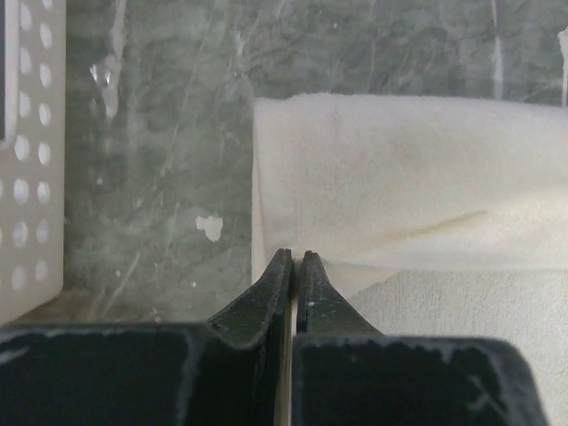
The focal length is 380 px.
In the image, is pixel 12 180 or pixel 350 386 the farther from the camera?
pixel 12 180

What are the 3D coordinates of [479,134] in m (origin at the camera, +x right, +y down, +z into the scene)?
(0.100, -0.040, 0.187)

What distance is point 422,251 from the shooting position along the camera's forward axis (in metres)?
0.193

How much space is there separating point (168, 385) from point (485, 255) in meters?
0.201

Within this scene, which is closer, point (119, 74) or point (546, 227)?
point (119, 74)

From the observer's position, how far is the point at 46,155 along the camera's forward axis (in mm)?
155

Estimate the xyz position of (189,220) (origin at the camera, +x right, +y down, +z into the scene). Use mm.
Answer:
(-43, 3, 179)

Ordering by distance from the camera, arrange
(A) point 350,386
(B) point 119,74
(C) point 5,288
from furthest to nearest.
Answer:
(B) point 119,74 → (C) point 5,288 → (A) point 350,386

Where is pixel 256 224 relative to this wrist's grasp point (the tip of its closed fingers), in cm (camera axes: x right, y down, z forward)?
(-1.9, -1.3, 3.2)

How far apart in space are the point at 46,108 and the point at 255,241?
9.8cm

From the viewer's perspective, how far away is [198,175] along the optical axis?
17.9 centimetres

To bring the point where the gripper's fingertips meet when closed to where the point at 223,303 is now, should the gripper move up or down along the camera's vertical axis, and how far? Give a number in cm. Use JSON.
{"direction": "down", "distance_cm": 2.3}

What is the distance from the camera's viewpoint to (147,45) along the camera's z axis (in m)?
0.177

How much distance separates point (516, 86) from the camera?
0.188 m

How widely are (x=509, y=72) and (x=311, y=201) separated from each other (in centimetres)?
12.3

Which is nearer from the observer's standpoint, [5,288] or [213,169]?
[5,288]

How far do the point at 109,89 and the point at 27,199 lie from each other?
2.47 inches

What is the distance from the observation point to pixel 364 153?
0.611ft

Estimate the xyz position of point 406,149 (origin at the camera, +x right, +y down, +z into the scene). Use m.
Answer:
(0.062, -0.032, 0.187)

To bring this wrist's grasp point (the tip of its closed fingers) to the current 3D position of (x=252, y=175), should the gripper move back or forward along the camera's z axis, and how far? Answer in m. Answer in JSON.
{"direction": "forward", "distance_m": 0.031}

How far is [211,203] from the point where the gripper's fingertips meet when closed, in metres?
0.055

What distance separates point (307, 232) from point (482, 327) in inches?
4.23

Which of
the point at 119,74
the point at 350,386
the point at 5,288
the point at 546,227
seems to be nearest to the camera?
the point at 350,386

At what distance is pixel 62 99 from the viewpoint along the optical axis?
0.167 meters

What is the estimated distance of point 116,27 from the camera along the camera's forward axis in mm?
176

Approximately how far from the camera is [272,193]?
18.2cm

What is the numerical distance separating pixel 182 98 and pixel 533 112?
17.6cm
